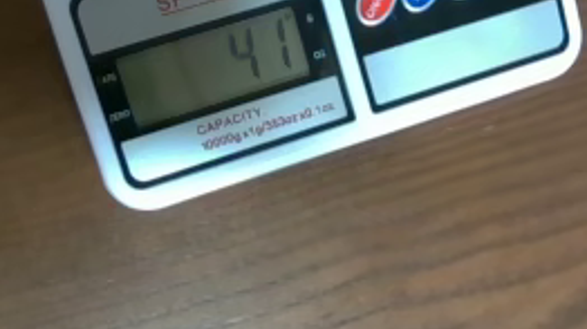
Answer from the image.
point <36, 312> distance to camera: 20.4 cm
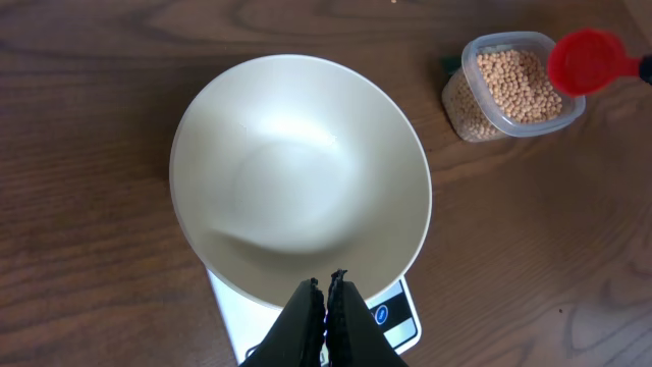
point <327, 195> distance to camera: 27.6 cm
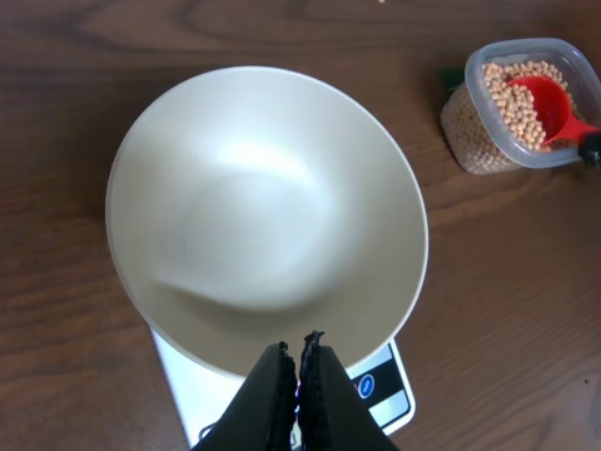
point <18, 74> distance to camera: 27.9 cm
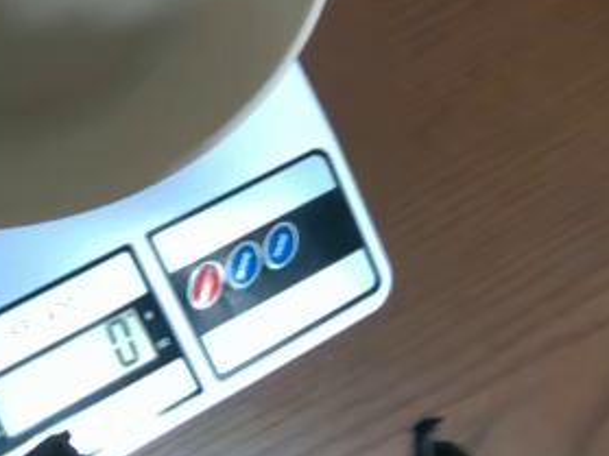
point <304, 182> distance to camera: 24.3 cm
